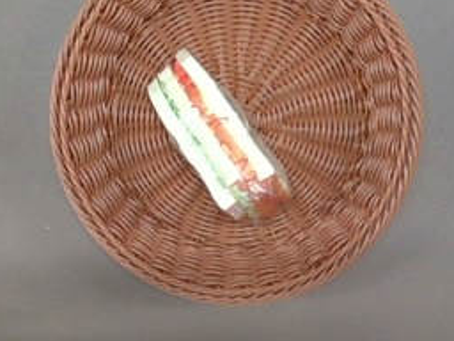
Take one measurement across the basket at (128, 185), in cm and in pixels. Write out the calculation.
Actual size ≈ 29.2 cm
Edges: (50, 113), (422, 113)
Apparent size = 422 - 50 = 372 px
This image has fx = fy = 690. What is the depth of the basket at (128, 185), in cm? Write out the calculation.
Depth = focal length · actual size / apparent size = 690 · 29.2 / 372 = 54.2 cm
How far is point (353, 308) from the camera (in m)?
0.632
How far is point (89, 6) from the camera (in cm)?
52.2
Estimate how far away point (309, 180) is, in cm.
59.2
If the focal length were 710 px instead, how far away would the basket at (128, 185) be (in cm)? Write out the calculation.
Depth = focal length · actual size / apparent size = 710 · 29.2 / 372 = 55.7 cm
